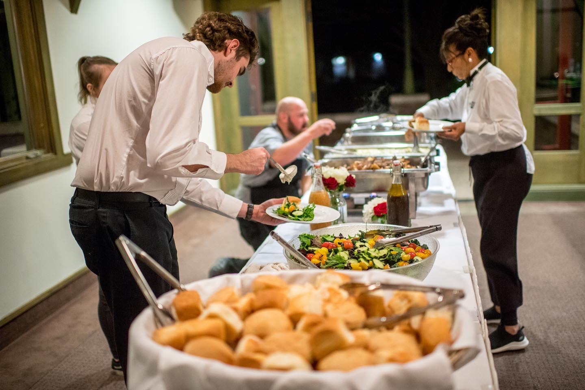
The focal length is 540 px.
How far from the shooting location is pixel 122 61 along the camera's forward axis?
1395 mm

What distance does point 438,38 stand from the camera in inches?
233

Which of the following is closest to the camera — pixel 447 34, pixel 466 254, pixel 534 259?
pixel 466 254

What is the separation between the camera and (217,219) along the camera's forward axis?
4.97 meters

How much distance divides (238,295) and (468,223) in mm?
3759

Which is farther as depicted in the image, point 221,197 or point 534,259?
point 534,259

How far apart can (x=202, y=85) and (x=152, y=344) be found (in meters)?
0.74

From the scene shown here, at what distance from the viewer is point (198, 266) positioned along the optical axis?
3.66 metres

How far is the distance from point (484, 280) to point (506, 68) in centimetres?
229

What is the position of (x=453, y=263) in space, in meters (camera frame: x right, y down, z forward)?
(0.47, 0.20, 1.56)

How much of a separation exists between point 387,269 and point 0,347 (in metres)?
2.22

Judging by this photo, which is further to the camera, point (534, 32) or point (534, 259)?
point (534, 32)

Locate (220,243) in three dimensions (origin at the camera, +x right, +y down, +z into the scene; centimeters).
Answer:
(-56, 38, 417)

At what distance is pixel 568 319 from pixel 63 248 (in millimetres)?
2739

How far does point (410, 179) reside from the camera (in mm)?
2092

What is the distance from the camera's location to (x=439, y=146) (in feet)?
11.3

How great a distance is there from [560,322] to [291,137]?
1660 millimetres

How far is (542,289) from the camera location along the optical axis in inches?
116

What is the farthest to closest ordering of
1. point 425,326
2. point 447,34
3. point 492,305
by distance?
point 492,305 → point 447,34 → point 425,326

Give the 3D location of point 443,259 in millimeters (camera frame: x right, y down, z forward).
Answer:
(448, 192, 1601)

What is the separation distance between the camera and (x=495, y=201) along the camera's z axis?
225 cm

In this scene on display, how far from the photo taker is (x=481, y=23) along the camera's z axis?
229cm
